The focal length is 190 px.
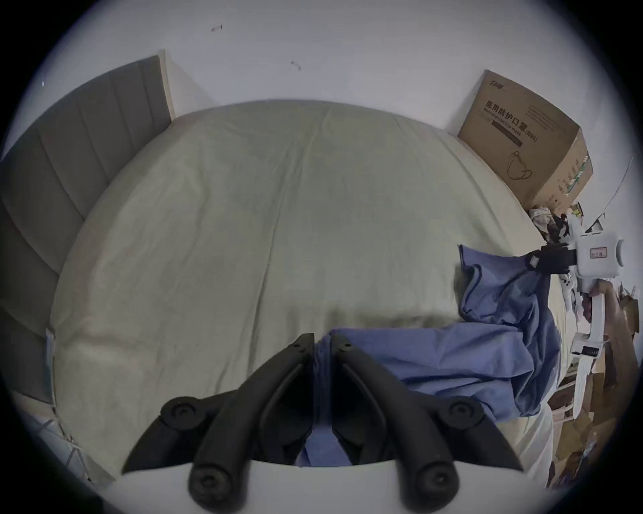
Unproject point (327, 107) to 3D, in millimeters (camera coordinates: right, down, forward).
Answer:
(20, -575, 580)

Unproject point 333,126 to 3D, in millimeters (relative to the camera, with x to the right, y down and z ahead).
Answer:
(33, -376, 460)

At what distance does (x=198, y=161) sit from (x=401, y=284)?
1.449 ft

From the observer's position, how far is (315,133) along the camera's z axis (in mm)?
417

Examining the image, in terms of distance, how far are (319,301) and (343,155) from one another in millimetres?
315

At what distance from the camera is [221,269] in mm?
203

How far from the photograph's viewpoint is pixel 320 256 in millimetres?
227

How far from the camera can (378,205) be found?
288mm

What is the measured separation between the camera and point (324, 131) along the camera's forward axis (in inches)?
16.97

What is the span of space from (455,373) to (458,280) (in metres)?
0.135

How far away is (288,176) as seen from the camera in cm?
30.2

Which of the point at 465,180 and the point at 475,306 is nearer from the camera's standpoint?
the point at 475,306

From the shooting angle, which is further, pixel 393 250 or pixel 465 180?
pixel 465 180

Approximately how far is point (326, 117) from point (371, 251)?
518mm

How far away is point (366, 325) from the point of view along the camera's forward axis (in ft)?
0.620

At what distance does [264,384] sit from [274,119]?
625 mm

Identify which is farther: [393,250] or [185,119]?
[185,119]

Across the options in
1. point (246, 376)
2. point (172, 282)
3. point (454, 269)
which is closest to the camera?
point (246, 376)

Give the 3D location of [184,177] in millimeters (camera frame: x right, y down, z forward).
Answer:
(-266, -156, 287)

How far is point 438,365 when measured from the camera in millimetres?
151

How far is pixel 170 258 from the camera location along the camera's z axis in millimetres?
199

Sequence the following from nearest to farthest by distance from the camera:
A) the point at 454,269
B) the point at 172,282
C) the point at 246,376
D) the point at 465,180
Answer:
the point at 246,376 < the point at 172,282 < the point at 454,269 < the point at 465,180

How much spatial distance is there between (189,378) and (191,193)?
279 millimetres
